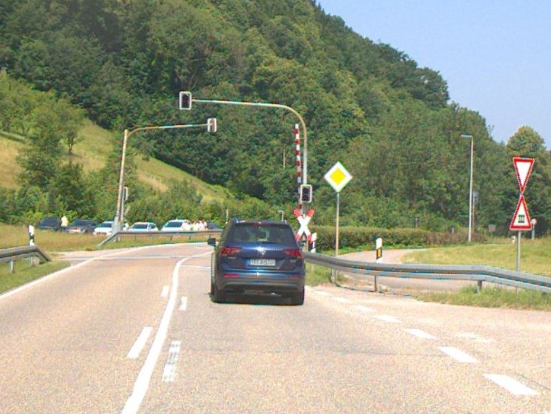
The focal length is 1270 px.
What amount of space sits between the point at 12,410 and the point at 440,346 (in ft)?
25.2

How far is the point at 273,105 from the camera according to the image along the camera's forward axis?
48655 millimetres

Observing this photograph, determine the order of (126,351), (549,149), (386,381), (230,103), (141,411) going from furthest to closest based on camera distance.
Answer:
(230,103), (549,149), (126,351), (386,381), (141,411)

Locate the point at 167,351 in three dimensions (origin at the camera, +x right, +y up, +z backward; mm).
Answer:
(-1318, -1671, -15462)

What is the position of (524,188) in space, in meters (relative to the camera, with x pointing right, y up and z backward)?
(5.39, 0.38, -27.37)

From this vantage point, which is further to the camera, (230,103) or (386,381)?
(230,103)

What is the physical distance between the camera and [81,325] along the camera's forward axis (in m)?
19.0

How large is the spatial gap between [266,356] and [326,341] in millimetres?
2347

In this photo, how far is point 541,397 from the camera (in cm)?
1189

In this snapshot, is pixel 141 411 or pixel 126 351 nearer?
pixel 141 411

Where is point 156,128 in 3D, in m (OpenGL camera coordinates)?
(-6.08, 3.84, -65.21)

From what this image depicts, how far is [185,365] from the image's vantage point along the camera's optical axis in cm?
1421

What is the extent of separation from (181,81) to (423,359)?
34.6m

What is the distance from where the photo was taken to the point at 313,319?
21.4m

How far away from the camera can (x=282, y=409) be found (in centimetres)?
1074

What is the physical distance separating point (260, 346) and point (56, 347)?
2.59 m

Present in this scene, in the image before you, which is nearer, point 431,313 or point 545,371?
point 545,371

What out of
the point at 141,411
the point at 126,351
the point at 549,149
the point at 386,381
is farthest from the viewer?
the point at 549,149

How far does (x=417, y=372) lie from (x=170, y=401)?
3550mm

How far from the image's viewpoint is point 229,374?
1333 centimetres

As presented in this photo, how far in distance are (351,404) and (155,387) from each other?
6.92ft

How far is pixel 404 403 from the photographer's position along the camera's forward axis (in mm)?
11383

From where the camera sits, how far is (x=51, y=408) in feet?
35.2
